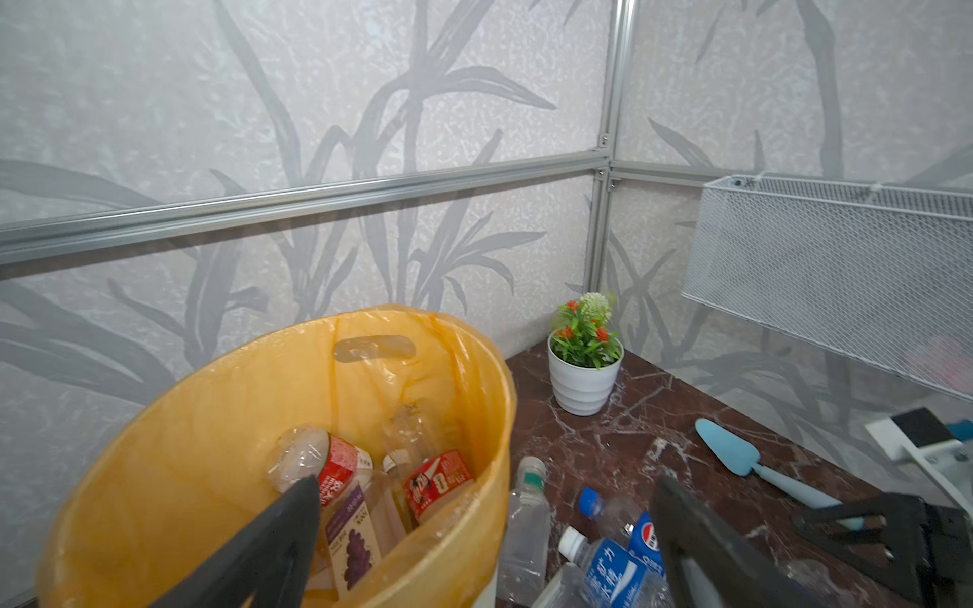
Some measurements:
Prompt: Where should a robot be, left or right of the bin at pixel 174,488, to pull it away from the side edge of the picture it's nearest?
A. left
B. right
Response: B

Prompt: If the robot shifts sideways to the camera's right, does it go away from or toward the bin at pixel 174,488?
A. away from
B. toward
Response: A

